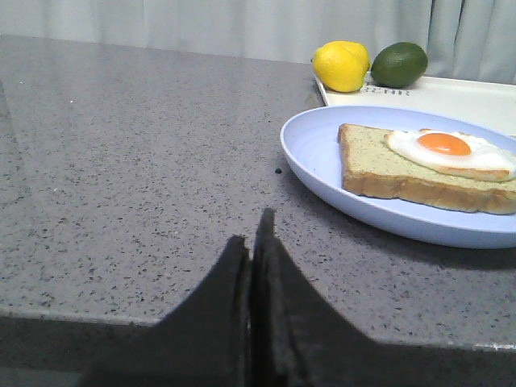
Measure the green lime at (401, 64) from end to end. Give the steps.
Real span ≈ 8.0 cm
Edge pixels: (372, 64), (427, 64)
Span in pixels = 427 - 372 = 55 px
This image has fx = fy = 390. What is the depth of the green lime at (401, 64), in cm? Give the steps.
Depth = focal length · real span / span in pixels = 390 · 8.0 / 55 = 56.7 cm
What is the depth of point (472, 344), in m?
0.189
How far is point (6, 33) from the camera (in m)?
0.747
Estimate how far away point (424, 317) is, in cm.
20.1
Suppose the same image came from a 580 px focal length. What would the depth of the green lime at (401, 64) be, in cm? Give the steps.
Depth = focal length · real span / span in pixels = 580 · 8.0 / 55 = 84.4 cm
